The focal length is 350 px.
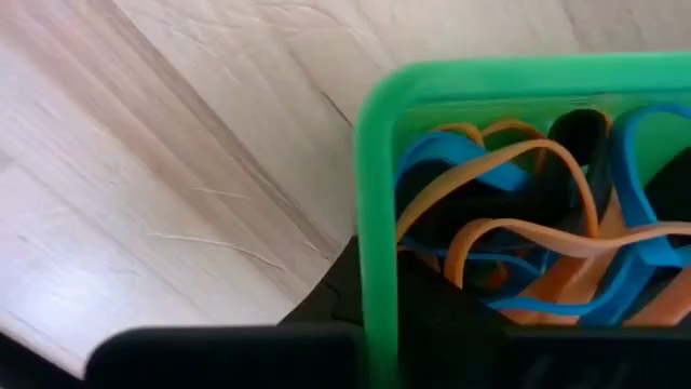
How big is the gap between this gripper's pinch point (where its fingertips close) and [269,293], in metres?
0.037

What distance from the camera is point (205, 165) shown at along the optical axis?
0.315 ft

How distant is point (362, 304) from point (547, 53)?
89 millimetres

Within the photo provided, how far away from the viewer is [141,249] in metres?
0.101

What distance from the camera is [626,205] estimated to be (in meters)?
0.087

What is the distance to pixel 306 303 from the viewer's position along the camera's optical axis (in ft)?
0.215

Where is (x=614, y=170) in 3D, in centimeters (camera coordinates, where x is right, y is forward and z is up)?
(6.9, 8.8, 0.6)

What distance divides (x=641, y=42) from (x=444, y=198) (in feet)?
0.259

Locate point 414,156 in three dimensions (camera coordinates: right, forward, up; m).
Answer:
(0.018, 0.091, 0.010)

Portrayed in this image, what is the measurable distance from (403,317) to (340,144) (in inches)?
1.97

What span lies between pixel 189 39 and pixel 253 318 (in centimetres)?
8.4

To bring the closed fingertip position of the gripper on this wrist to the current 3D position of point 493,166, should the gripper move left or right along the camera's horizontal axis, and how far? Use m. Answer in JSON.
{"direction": "right", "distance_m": 0.027}

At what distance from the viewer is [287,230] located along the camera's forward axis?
0.106 m

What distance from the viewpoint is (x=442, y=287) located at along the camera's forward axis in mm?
72

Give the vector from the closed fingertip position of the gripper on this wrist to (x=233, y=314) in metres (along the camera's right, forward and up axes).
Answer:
(-0.046, 0.004, -0.021)

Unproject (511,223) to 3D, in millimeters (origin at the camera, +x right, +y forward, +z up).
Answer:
(40, 84, -7)

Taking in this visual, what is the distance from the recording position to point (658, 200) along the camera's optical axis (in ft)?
0.328

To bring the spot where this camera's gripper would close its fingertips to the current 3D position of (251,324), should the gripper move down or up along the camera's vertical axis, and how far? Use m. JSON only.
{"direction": "down", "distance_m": 0.025}

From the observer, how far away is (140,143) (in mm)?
92

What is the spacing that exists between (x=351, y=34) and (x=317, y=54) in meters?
0.010

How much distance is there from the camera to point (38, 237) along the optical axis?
96mm
